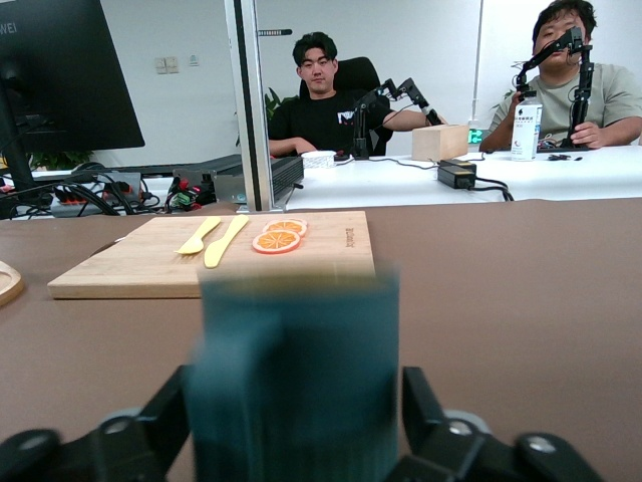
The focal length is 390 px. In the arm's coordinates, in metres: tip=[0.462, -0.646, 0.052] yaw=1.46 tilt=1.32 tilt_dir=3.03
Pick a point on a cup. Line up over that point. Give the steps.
Cup: pixel (291, 386)
Where the gripper would land: (299, 392)
Error right in the picture ≈ 0.001 m
Error up in the picture ≈ -0.038 m
Picture right, in the arm's axes = (cos(yaw), sin(yaw)) = (cos(1.46), sin(1.46)) = (0.111, 0.994)
Picture up, in the arm's axes = (-sin(yaw), cos(yaw)) = (-0.994, 0.111)
Move = error right * picture right + error up * picture up = 0.001 * (0.111, 0.994) + (-0.038) * (-0.994, 0.111) = (0.038, -0.003) m
Goal = tip + move = (0.462, -0.646) + (0.038, -0.003) = (0.500, -0.649) m
Distance to move = sqrt(0.038^2 + (-0.003)^2) = 0.038 m
Already lined up (within 0.02 m)? 0.038 >= 0.02, so no
